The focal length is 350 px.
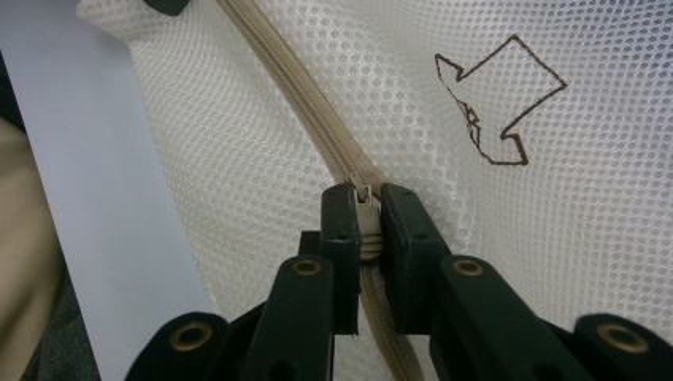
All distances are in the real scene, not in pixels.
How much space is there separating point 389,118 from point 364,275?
0.148 feet

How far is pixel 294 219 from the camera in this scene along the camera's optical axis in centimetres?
10.8

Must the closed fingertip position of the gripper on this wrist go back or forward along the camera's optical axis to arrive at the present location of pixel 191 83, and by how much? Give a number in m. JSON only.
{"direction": "forward", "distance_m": 0.042}

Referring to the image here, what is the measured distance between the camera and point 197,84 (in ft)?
0.503

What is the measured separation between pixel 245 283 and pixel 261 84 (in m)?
0.069

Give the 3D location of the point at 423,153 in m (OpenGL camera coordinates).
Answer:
(0.025, 0.011, -0.100)

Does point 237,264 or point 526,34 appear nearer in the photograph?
point 237,264

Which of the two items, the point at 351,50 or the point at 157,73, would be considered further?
the point at 157,73

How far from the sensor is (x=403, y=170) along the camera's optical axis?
0.102m

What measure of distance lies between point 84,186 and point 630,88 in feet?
0.882

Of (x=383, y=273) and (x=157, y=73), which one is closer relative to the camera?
(x=383, y=273)

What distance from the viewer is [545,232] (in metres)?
0.151

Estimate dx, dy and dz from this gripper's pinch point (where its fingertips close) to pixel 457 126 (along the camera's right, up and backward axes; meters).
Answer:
(0.039, 0.032, -0.023)

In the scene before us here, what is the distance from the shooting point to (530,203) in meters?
0.154

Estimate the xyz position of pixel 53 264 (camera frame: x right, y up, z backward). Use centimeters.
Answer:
(-16.8, -4.4, -20.3)

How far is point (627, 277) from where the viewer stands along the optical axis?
13.8cm

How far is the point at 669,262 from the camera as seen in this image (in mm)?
136

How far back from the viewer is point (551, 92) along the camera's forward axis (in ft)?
0.518

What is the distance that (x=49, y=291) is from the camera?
0.199 meters

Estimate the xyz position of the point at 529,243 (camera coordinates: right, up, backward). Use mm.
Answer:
(85, -23, -150)

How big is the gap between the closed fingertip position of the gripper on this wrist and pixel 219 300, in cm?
6.0

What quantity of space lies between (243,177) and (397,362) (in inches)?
2.93

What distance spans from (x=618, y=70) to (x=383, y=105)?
4.97 inches

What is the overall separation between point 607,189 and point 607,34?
7.1cm

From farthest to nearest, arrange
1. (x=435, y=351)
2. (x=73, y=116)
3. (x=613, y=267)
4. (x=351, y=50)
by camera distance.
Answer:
1. (x=73, y=116)
2. (x=613, y=267)
3. (x=351, y=50)
4. (x=435, y=351)

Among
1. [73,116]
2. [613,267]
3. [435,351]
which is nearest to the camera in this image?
[435,351]

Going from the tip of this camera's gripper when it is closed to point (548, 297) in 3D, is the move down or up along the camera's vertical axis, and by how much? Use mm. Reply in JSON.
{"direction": "down", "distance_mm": 37}
